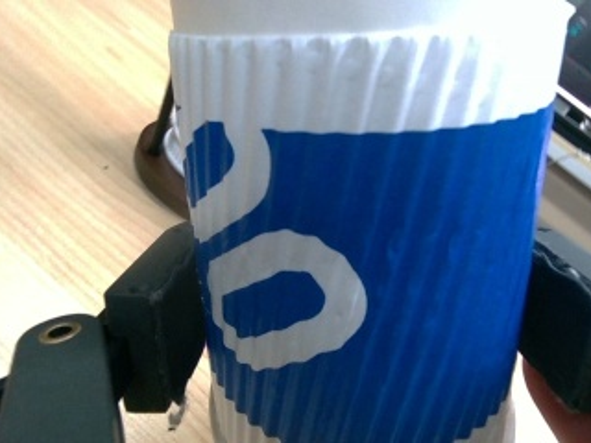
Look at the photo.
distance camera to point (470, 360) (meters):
0.059
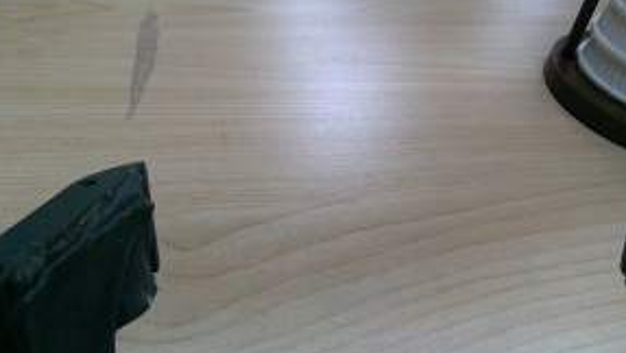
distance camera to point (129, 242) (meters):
0.079
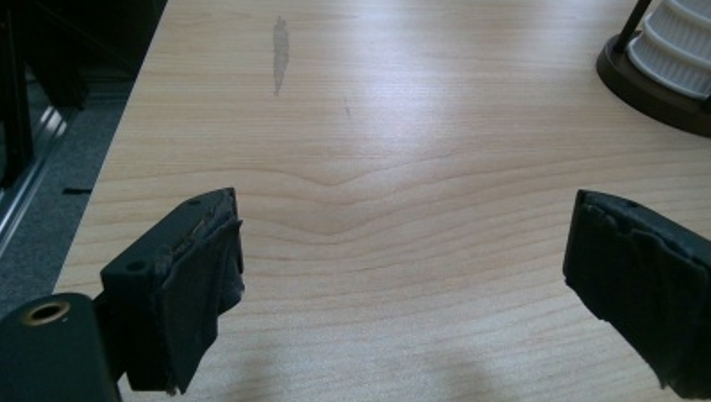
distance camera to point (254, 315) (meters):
0.120
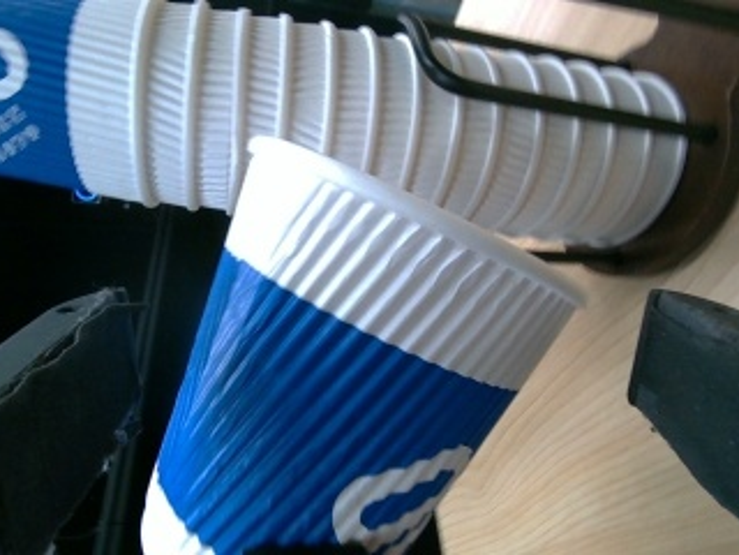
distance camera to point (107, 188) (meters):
0.178
